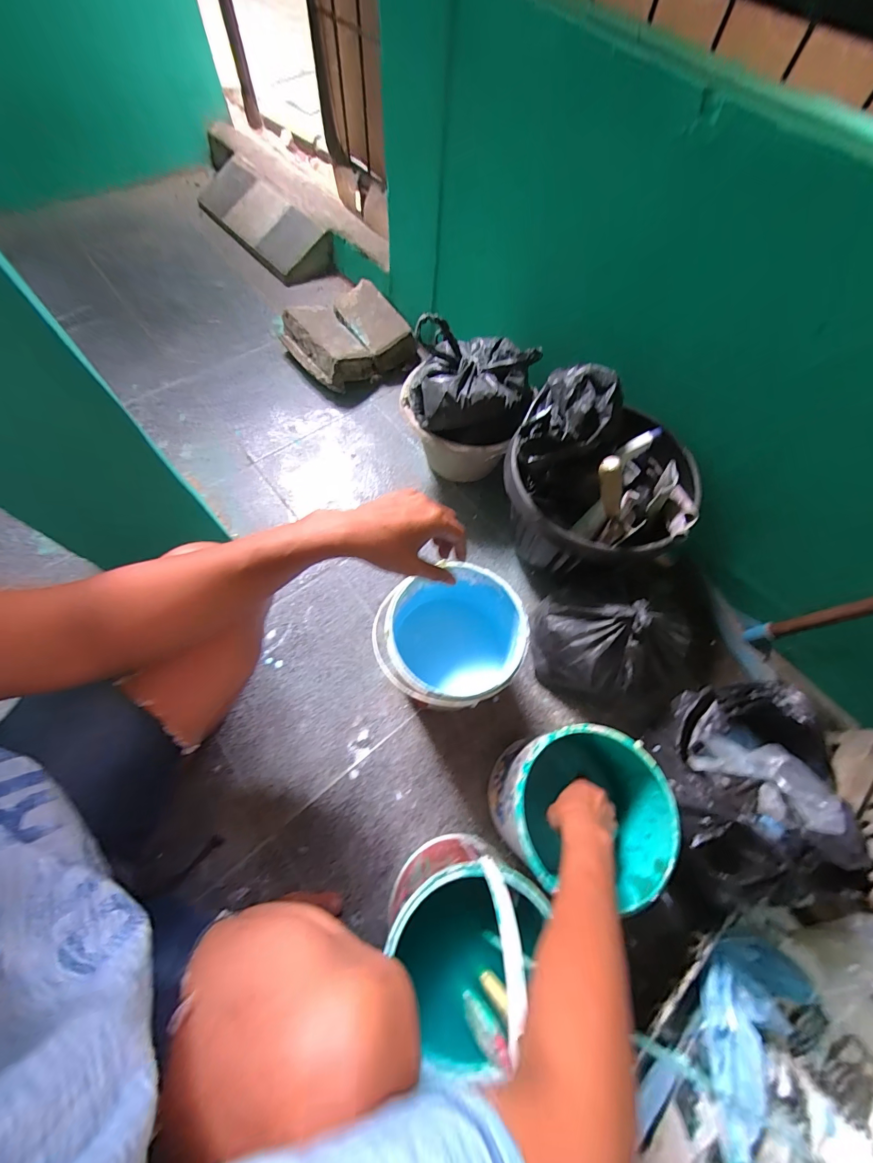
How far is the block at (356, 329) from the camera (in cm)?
90.7
